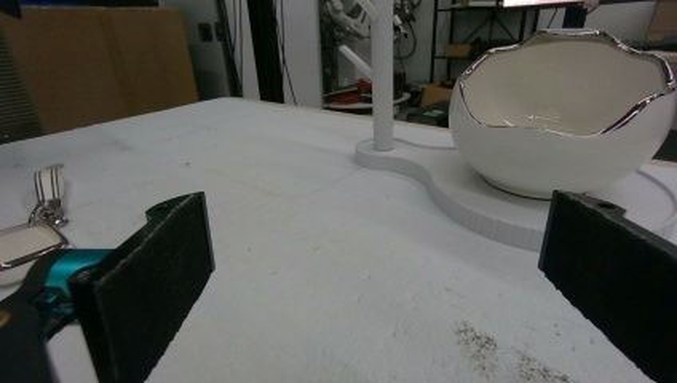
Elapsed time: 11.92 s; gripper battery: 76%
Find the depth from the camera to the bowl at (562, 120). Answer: approx. 27.3 centimeters
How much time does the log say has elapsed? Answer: The elapsed time is 11.92 s.
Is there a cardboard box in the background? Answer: Yes, there is a brown cardboard box in the background.
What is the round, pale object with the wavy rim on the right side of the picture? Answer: A white bowl with a silvery rim
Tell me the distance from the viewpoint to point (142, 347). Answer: approx. 6.7 centimeters
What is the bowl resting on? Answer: The bowl is resting on a white, curvy-edged base on the table.
